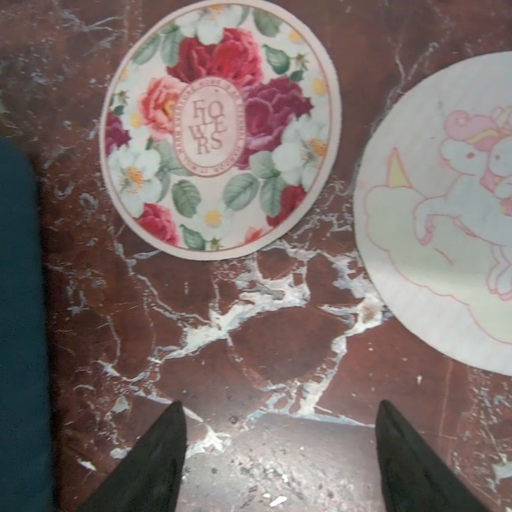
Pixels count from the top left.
From the end effector's own viewpoint, up or down to point at the round rose-printed coaster at (221, 118)?
Answer:
up
How far does the camera sit from the round rose-printed coaster at (221, 118) in cm?
Answer:
20.5 cm
Is the target, the round rose-printed coaster at (221, 118), left or right of where the fingers are?
Answer:
left
